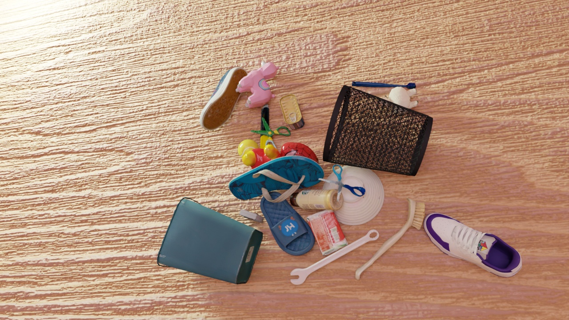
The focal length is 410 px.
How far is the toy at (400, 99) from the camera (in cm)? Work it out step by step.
Edges: (382, 98), (418, 101)
True size across the view ≈ 10.5 cm
Size in the image = √((418 - 382)² + (101 - 98)²) = 36 px
Depth = focal length · true size / size in the image = 410 · 10.5 / 36 = 119.6 cm
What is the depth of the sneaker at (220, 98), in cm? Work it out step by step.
Edges: (242, 68), (205, 129)
True size across the view ≈ 23.6 cm
Size in the image = √((242 - 205)² + (129 - 68)²) = 71 px
Depth = focal length · true size / size in the image = 410 · 23.6 / 71 = 136.3 cm
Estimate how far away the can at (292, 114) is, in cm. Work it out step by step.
Edges: (286, 95), (297, 129)
True size across the view ≈ 11.0 cm
Size in the image = √((297 - 286)² + (129 - 95)²) = 36 px
Depth = focal length · true size / size in the image = 410 · 11.0 / 36 = 125.3 cm
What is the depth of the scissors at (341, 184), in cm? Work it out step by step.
Edges: (332, 165), (363, 195)
True size across the view ≈ 11.4 cm
Size in the image = √((363 - 332)² + (195 - 165)²) = 43 px
Depth = focal length · true size / size in the image = 410 · 11.4 / 43 = 108.7 cm
